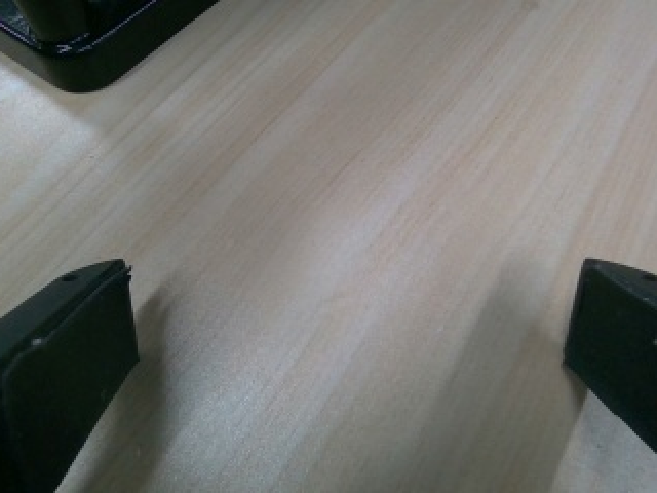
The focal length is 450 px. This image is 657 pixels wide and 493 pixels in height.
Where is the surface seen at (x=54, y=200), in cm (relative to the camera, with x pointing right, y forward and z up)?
(-7.0, 11.0, 1.2)

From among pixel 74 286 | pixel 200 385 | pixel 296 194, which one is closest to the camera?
pixel 74 286

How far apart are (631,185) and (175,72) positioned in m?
0.132

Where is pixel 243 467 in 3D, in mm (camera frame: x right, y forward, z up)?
(-17, 86, -43)

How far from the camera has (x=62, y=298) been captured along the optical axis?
2.61 inches

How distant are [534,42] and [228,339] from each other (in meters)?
0.132

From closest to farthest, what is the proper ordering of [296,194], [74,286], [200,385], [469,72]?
[74,286] < [200,385] < [296,194] < [469,72]

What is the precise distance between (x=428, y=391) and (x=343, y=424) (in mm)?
19

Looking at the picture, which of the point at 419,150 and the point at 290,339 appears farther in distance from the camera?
the point at 419,150

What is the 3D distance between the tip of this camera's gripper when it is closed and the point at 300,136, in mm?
41

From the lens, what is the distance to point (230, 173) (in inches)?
4.59

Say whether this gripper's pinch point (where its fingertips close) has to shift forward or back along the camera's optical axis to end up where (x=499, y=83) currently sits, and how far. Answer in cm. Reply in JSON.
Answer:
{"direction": "forward", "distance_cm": 2.3}

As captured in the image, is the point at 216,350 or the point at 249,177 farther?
the point at 249,177

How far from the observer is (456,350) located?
0.099 m

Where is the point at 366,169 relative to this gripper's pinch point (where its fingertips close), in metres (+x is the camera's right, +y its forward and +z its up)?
(0.006, 0.006, 0.028)

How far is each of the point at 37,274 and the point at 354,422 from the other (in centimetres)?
8.0

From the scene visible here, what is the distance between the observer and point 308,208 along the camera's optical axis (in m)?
0.113

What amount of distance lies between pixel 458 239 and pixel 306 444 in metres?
0.060

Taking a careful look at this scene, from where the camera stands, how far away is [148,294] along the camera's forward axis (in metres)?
0.101

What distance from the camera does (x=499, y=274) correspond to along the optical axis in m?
0.108

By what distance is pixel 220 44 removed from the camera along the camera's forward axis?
5.43 inches

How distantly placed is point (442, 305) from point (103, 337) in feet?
0.233

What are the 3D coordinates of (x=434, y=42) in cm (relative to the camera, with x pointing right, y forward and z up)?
(3.3, 14.3, 6.5)

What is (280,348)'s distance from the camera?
97mm

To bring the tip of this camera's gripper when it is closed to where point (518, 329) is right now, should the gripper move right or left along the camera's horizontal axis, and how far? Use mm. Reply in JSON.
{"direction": "right", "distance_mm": 39}

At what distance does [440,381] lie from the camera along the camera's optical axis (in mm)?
96
